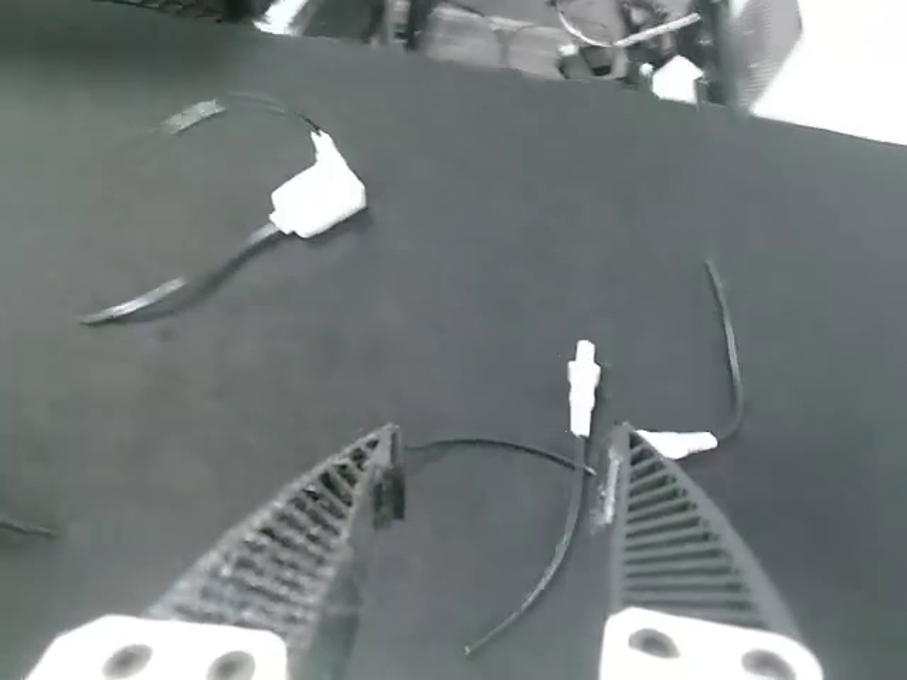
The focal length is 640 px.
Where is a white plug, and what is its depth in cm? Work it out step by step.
Pixel: (326, 194)
Edge pixels: (269, 216), (347, 164)
Apparent span = sqrt((347 - 269)**2 + (216 - 164)**2) = 94 px
Actual span ~ 5.9 cm
Distance from the camera = focal length * actual span / apparent span = 640 * 5.9 / 94 = 40.2 cm
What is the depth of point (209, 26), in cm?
46.6
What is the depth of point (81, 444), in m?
0.338
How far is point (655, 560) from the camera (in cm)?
9.2
